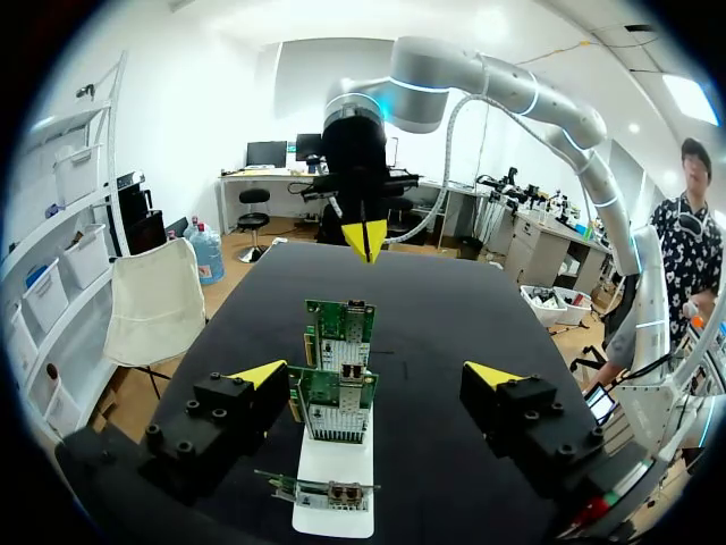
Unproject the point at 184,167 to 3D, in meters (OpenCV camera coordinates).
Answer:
(-1.811, -1.052, 1.553)

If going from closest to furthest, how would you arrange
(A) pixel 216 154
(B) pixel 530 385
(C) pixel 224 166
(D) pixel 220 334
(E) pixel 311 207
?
(B) pixel 530 385 → (D) pixel 220 334 → (A) pixel 216 154 → (C) pixel 224 166 → (E) pixel 311 207

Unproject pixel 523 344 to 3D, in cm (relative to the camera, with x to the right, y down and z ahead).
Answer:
(29.5, 13.2, 39.2)

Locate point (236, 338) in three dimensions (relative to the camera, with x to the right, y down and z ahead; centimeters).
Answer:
(-22.8, 10.1, 33.9)

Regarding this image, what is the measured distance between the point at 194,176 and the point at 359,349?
258.0 cm

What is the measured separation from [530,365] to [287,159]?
3.16m

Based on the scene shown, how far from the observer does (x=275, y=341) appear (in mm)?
352

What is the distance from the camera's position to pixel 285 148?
2539mm

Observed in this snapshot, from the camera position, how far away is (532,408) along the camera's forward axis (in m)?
0.06

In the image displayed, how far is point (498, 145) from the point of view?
2.38 meters

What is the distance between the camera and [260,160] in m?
2.60

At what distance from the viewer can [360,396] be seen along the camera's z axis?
0.524ft

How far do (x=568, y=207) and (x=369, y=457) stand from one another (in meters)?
3.22

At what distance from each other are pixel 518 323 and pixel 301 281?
0.49 metres

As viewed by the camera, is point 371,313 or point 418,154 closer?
point 371,313

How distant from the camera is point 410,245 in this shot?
8.714ft

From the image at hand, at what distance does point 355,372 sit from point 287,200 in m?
3.11

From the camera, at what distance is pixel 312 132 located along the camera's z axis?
248.3 centimetres

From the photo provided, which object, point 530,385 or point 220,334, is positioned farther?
point 220,334

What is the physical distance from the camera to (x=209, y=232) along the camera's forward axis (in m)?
1.56

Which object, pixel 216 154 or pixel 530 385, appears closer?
pixel 530 385

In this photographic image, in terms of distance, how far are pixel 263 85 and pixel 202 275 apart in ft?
8.39

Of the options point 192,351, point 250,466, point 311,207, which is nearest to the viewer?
point 250,466
